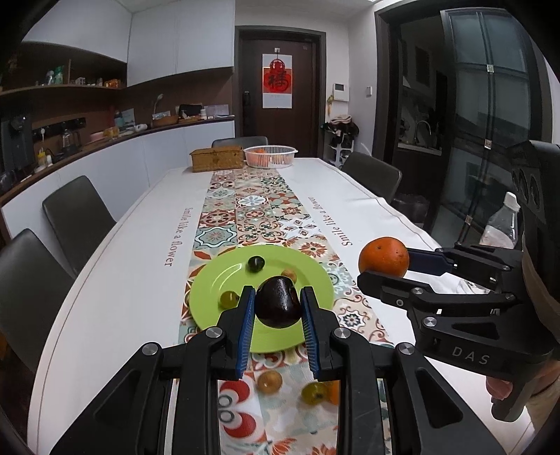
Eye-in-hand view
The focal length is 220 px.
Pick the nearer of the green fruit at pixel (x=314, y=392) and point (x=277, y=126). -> the green fruit at pixel (x=314, y=392)
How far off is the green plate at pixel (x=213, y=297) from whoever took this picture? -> 31.3 cm
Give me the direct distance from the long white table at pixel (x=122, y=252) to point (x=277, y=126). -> 224.1 cm
